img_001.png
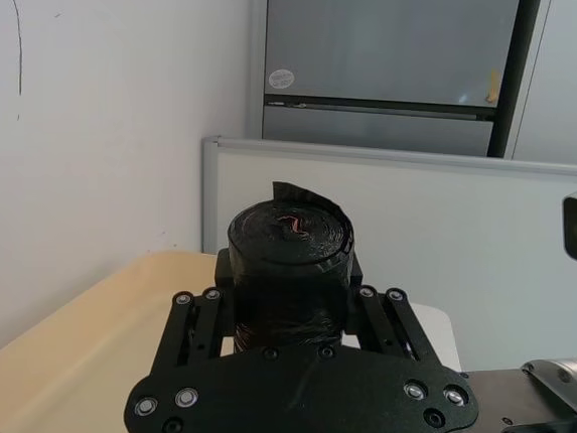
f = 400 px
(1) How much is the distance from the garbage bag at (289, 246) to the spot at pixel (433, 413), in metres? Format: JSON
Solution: {"result_m": 0.074}
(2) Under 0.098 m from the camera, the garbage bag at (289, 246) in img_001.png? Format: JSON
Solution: {"result": false}
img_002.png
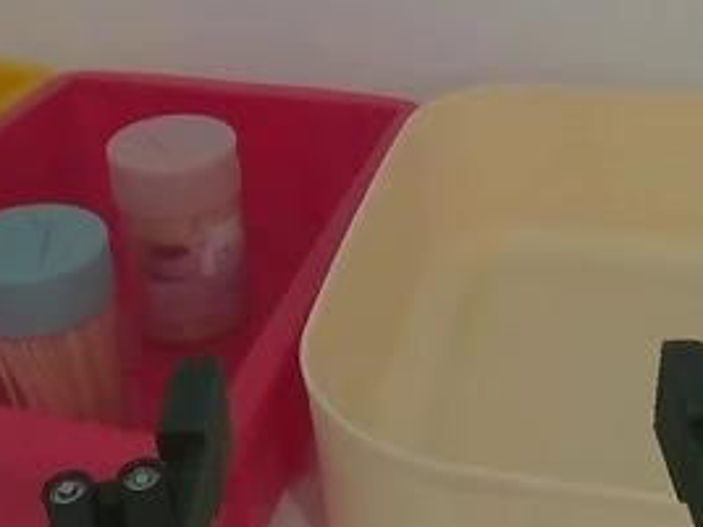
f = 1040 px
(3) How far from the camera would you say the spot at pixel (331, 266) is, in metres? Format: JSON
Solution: {"result_m": 0.310}
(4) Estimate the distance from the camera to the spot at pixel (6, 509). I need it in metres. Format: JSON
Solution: {"result_m": 0.294}
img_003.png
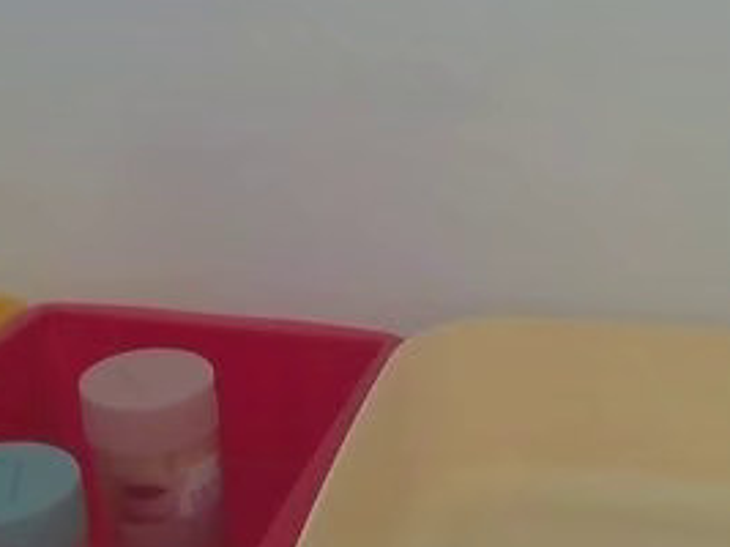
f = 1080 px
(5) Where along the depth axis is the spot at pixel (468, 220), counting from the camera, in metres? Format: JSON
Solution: {"result_m": 0.483}
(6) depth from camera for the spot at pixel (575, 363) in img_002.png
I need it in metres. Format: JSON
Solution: {"result_m": 0.400}
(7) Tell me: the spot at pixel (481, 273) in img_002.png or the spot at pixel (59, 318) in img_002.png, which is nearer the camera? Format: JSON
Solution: {"result": "spot at pixel (59, 318) in img_002.png"}
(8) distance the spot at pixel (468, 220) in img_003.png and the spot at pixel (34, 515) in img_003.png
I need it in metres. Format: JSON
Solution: {"result_m": 0.248}
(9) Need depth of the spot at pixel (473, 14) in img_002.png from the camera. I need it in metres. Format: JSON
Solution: {"result_m": 0.472}
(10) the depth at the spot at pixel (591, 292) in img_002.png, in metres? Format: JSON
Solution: {"result_m": 0.434}
